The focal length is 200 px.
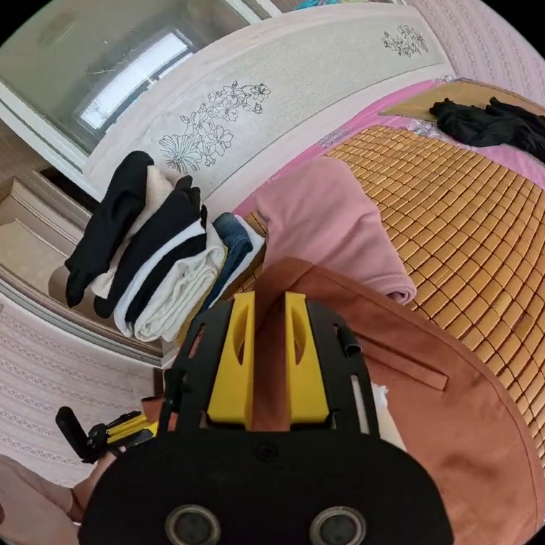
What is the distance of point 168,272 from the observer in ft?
1.13

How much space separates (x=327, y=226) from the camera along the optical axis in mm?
314

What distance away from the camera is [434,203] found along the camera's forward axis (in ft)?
0.95

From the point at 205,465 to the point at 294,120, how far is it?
82.7cm

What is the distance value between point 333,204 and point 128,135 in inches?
26.48

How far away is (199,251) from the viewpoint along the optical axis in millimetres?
353

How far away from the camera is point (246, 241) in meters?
0.41

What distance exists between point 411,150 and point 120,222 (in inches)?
24.49

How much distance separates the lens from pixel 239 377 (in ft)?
0.22

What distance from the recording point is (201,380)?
0.207 feet

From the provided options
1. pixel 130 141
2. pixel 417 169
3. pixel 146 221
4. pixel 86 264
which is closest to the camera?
pixel 86 264

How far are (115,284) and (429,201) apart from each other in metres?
0.60

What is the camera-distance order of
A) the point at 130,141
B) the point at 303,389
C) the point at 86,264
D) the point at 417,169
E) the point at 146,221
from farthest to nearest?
1. the point at 130,141
2. the point at 417,169
3. the point at 146,221
4. the point at 86,264
5. the point at 303,389

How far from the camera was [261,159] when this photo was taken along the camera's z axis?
645mm

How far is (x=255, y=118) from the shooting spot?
573 millimetres

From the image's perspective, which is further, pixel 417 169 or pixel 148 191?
pixel 417 169

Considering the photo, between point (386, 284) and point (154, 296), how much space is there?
396mm

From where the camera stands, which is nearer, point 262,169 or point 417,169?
point 417,169

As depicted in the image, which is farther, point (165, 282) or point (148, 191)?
point (165, 282)

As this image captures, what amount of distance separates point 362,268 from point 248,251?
0.24m

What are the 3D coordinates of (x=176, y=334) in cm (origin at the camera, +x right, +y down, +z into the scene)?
(-22.7, 14.2, 42.6)

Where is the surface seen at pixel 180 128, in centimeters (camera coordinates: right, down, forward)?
(-28.6, -46.7, 52.1)

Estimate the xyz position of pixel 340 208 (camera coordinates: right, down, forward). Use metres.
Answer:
(0.112, -0.106, 0.317)
